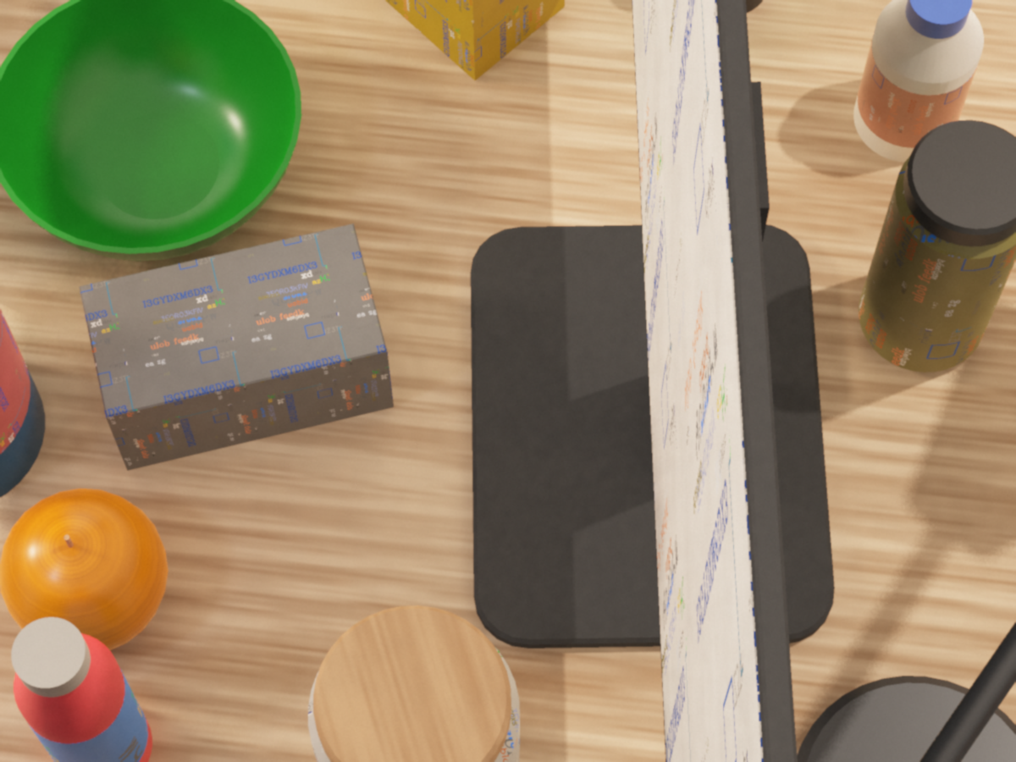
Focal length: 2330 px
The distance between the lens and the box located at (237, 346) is forty-three inches.
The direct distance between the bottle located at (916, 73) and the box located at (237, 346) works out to fourteen inches.
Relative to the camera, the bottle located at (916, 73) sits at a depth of forty-four inches.
